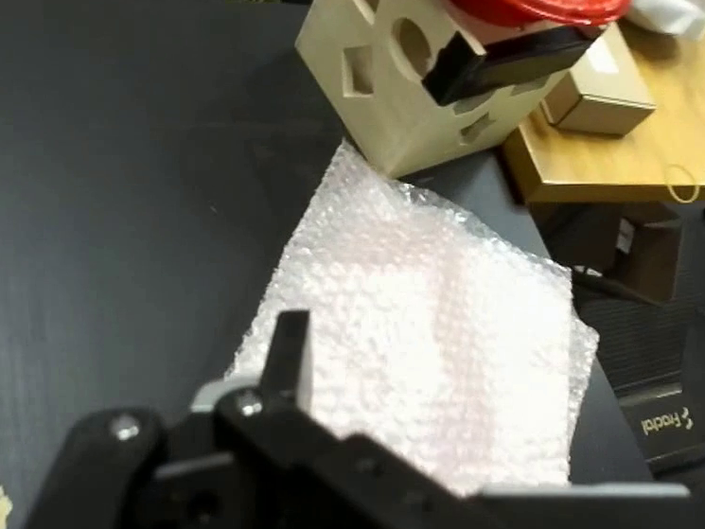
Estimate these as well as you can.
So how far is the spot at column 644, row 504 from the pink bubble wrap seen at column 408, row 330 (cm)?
37.5

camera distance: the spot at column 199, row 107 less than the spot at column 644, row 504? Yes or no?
No.

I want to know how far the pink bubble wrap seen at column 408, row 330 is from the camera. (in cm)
46.8

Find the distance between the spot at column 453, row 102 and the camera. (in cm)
45.9

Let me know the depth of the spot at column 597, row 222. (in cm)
110.5

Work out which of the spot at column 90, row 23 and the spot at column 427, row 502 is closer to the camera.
spot at column 427, row 502

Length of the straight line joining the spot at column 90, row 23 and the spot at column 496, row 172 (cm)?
33.6

